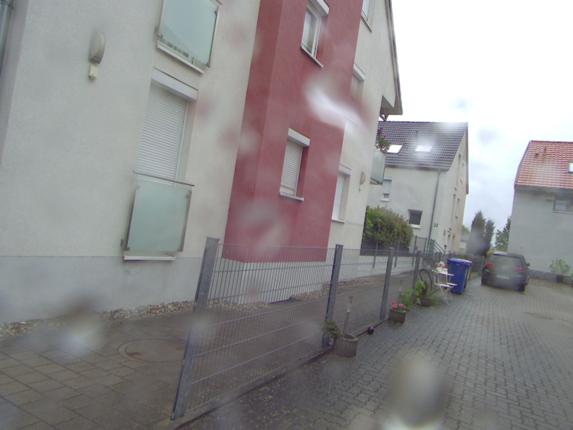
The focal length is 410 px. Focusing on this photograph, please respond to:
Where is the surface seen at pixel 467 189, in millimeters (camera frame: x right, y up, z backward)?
(14877, 2022, -32284)

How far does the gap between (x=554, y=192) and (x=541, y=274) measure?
517 centimetres

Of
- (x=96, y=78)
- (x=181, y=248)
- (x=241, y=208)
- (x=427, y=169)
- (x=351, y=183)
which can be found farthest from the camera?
(x=427, y=169)

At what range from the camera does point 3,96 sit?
14.7ft

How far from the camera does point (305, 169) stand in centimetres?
868

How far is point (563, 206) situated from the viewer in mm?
24941

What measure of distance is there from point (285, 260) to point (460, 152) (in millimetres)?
23205

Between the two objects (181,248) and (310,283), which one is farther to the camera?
(310,283)

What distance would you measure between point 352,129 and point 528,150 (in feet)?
79.4

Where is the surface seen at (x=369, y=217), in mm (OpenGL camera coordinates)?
(3044, -88, -14588)

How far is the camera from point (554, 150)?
2847 cm

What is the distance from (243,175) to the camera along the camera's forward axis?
7369mm

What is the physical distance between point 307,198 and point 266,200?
5.03 ft

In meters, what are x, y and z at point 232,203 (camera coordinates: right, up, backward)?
(-0.96, 0.20, -7.43)

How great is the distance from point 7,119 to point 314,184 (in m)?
5.76

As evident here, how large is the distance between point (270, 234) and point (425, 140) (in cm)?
2315

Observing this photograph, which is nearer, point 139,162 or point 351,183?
point 139,162

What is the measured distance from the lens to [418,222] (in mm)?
27527

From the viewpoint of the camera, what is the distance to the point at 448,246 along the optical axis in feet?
92.7

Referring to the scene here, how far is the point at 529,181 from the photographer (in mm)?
25663

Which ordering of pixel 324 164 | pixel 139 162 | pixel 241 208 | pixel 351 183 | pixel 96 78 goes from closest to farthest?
pixel 96 78 → pixel 139 162 → pixel 241 208 → pixel 324 164 → pixel 351 183

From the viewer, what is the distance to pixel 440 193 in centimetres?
2424

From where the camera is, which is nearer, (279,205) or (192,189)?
(192,189)
